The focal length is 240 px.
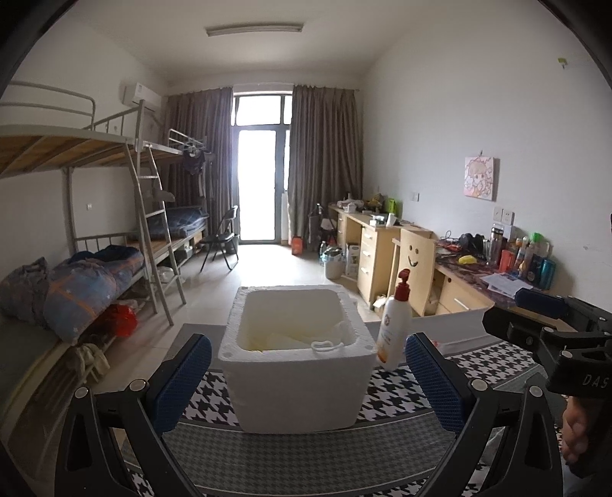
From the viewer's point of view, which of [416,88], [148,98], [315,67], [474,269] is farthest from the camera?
[315,67]

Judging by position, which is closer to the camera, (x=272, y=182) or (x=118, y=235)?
(x=118, y=235)

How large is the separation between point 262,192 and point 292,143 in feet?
2.961

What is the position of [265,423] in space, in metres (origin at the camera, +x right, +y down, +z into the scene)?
(-0.055, 0.203, 0.254)

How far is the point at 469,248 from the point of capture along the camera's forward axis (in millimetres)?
1142

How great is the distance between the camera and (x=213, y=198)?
3.285m

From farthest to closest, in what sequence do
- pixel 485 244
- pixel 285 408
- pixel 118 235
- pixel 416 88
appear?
pixel 416 88 → pixel 118 235 → pixel 485 244 → pixel 285 408

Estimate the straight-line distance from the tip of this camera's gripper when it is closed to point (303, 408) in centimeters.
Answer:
18.0

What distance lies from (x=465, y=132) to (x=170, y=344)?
260.9 cm

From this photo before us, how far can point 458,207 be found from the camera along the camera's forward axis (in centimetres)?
146.3

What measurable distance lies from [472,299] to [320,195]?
10.173 feet

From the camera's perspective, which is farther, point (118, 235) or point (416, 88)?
point (416, 88)

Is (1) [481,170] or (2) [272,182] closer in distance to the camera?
(1) [481,170]

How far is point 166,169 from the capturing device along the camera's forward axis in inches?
120.47

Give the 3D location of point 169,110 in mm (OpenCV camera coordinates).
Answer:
(-2261, -2550, 2718)

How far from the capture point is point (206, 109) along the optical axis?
9.272 feet

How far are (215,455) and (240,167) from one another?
12.394 feet

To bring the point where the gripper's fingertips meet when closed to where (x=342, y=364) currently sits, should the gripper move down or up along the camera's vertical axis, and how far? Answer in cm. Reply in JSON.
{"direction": "down", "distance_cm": 6.6}

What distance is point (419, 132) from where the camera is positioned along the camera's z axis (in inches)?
71.49

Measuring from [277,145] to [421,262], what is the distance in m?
3.114

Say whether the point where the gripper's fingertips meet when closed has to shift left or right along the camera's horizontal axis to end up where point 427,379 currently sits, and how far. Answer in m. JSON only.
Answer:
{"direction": "right", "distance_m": 0.050}

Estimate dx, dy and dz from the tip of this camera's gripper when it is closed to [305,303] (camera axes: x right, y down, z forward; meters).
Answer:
(-0.004, 0.024, 0.236)

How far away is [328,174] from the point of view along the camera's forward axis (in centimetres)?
346.2

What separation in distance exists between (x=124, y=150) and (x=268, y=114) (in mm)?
2695

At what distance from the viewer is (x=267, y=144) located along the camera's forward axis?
3.344 metres

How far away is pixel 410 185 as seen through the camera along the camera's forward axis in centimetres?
213.4

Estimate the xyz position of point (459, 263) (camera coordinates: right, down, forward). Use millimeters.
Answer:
(757, -14, 1003)
